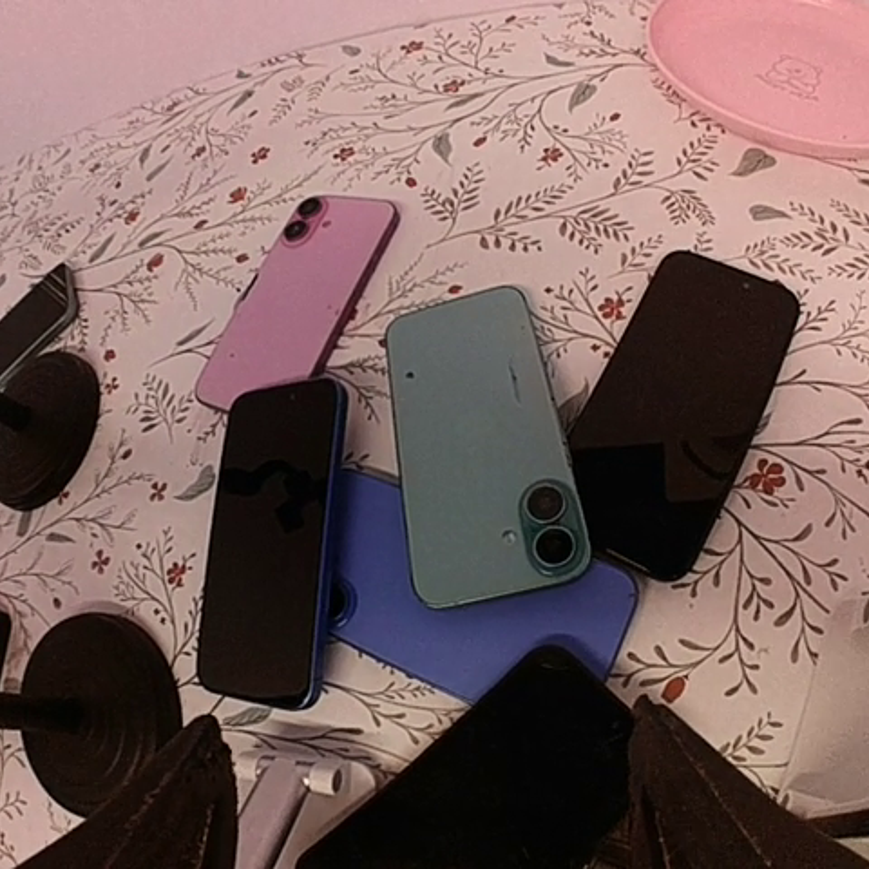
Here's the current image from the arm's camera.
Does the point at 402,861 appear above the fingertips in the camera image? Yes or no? no
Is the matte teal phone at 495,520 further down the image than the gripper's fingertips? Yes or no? no
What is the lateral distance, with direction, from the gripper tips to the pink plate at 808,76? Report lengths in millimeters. right by 245 millimeters
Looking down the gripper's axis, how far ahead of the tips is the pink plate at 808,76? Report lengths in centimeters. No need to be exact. 30 centimeters
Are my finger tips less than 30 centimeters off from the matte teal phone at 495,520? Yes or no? yes
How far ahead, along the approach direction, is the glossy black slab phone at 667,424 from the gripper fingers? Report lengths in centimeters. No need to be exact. 16 centimeters
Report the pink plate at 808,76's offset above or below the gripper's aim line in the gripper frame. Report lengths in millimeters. up by 165 millimeters
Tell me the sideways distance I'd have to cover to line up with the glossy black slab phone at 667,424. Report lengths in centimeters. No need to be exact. right by 10 centimeters
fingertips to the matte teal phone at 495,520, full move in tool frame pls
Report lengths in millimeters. right by 27 millimeters, down by 46 millimeters, forward by 138 millimeters
